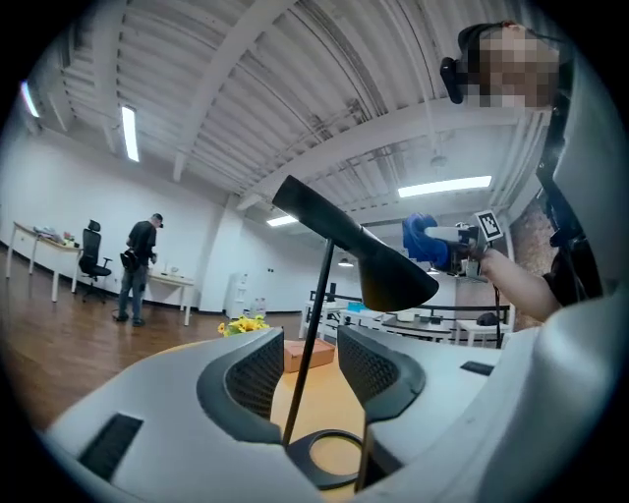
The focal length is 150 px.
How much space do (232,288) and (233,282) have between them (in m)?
0.145

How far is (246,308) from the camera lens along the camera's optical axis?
11.714 ft

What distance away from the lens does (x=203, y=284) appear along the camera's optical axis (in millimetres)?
2760

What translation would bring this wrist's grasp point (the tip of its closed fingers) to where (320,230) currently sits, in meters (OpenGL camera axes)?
(0.000, 0.078, -0.074)

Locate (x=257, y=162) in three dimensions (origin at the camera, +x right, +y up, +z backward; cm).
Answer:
(-102.4, 155.0, -231.1)

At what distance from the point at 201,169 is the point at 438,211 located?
4869 millimetres

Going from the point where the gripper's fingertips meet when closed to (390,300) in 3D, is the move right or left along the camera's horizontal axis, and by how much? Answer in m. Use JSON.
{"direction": "right", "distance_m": 0.100}

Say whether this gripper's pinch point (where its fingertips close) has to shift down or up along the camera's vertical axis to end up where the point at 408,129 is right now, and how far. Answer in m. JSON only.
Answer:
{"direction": "up", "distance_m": 1.248}

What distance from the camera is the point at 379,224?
3.299 m

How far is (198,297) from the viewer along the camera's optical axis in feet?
9.066

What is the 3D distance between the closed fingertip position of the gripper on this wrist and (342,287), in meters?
5.286

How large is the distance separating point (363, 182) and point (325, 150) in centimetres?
105.3

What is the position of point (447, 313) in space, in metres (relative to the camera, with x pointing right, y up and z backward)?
(3.540, -1.714, -2.980)

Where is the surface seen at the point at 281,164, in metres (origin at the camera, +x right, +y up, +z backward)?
(-0.573, 1.473, -2.319)

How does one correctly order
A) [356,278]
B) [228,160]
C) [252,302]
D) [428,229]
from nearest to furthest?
[428,229], [228,160], [252,302], [356,278]

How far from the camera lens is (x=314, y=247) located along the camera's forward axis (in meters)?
5.927

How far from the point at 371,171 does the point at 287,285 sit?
409.3 centimetres

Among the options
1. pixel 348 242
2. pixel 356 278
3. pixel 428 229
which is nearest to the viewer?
pixel 348 242

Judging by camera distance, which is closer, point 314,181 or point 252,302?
point 314,181

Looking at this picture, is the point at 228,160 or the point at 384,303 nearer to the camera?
the point at 384,303

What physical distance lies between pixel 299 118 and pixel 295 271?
4413 millimetres

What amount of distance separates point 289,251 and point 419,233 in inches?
190.70

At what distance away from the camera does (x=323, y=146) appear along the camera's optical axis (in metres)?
1.745

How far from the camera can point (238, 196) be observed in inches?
136.87

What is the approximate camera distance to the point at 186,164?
2.288 meters

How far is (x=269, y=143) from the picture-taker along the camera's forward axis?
6.253ft

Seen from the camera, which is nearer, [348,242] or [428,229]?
[348,242]
